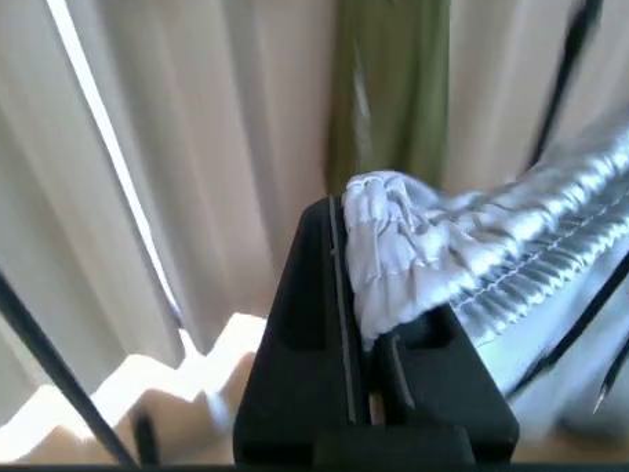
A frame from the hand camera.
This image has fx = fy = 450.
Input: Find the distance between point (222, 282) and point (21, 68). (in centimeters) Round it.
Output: 53 cm
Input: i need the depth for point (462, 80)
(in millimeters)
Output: 890 mm
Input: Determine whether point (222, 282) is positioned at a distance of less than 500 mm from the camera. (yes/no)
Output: no
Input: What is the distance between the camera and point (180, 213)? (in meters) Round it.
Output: 0.79 m
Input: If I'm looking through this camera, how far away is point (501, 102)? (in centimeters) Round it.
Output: 96 cm
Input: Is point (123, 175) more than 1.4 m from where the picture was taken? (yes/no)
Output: no
